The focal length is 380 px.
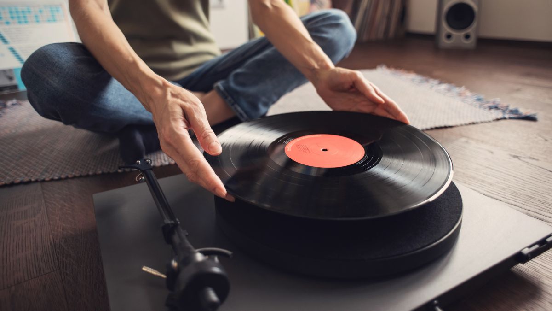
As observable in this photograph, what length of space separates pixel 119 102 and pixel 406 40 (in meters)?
3.07

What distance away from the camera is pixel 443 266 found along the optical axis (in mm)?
505

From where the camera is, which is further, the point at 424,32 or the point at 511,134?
the point at 424,32

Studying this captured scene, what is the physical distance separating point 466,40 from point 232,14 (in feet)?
6.07

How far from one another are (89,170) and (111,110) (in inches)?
7.7

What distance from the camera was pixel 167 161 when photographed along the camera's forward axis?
1.14 metres

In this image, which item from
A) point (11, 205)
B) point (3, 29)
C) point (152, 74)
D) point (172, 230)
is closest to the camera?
point (172, 230)

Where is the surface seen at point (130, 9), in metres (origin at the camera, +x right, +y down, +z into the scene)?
(-0.51, -0.51, 1.32)

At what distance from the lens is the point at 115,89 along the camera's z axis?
107cm

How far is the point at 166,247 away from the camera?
0.55 m

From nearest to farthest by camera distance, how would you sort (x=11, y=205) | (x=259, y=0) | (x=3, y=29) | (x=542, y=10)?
(x=11, y=205) < (x=259, y=0) < (x=3, y=29) < (x=542, y=10)

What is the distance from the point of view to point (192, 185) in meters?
0.72

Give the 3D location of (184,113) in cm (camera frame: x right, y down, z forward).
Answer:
(-16, -8, 67)

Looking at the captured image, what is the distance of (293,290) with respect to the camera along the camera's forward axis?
0.48 m

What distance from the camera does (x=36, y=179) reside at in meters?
1.05

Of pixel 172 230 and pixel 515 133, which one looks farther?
pixel 515 133

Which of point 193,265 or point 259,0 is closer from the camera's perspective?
point 193,265

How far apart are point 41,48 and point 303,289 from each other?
3.16 ft

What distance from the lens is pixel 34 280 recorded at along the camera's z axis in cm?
65

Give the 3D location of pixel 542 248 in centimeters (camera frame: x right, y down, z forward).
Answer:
(40, 14, 56)

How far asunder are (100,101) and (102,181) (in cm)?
22

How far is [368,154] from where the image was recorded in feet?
2.22

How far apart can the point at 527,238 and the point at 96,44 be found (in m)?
0.98
